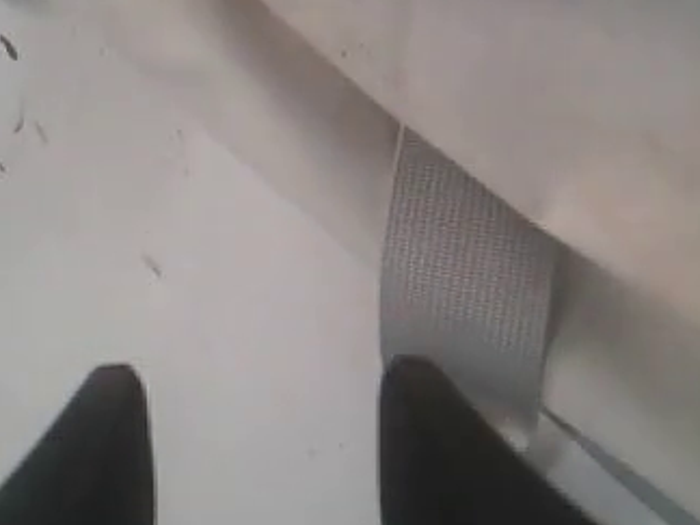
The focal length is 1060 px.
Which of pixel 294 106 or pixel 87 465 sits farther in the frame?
pixel 294 106

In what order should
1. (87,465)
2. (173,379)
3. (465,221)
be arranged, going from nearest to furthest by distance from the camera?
(87,465), (465,221), (173,379)

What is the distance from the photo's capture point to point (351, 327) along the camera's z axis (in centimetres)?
29.4

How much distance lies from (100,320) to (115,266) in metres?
0.02

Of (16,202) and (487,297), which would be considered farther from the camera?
(16,202)

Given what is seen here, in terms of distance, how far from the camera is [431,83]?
189 mm

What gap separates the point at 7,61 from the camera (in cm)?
31.2

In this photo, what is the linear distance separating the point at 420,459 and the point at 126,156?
0.23 m

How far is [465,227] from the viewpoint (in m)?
0.23

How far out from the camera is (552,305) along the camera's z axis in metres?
0.23

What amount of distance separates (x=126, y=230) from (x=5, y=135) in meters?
0.05

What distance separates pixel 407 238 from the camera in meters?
0.23

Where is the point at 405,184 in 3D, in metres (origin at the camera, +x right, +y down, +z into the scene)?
(0.012, -0.017, 0.230)

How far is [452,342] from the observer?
0.24 m

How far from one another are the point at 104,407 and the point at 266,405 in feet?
0.67

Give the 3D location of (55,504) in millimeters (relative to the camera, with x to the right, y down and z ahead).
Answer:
(-24, 20, 87)

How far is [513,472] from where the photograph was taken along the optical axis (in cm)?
9.5

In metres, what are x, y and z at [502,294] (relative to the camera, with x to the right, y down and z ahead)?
(0.032, 0.007, 0.230)

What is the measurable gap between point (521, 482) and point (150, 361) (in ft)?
0.78

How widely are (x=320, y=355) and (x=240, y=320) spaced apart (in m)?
0.03

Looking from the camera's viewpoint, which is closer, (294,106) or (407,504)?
(407,504)

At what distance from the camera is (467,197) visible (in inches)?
9.01

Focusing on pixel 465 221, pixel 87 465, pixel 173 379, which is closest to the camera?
pixel 87 465
